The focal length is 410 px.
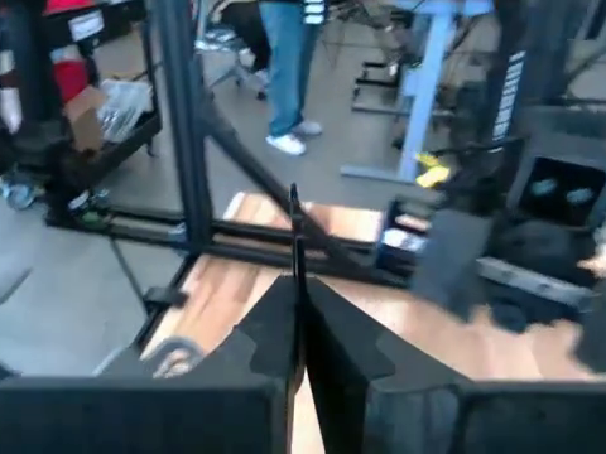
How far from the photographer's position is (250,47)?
118.92 inches

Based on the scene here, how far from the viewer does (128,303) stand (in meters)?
1.435

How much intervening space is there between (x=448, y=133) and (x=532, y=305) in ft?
8.951

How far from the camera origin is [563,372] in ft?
1.623

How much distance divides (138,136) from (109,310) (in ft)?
3.634

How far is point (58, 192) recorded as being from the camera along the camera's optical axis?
613 mm

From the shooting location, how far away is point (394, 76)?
10.840 feet

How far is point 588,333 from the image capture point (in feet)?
0.755

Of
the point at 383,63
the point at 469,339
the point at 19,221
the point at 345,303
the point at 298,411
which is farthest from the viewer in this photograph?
the point at 383,63

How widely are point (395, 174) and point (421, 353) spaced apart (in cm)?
233.0

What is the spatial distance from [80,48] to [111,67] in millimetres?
1106

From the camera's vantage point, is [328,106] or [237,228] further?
[328,106]

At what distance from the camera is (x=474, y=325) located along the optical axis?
1.773 feet

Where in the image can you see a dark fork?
[294,273]

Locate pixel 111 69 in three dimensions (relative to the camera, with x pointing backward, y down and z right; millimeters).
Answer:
(-2766, -1115, -1356)

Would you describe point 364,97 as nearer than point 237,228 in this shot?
No

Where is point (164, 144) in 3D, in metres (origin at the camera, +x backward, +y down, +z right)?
(-2.382, -0.496, -0.830)

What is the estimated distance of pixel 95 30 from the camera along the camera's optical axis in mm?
1609
